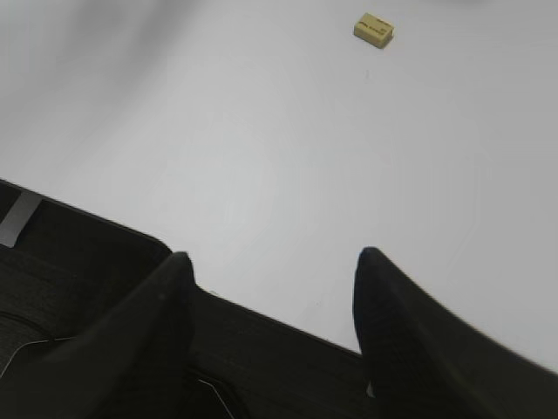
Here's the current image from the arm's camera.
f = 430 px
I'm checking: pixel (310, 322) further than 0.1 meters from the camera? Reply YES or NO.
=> YES
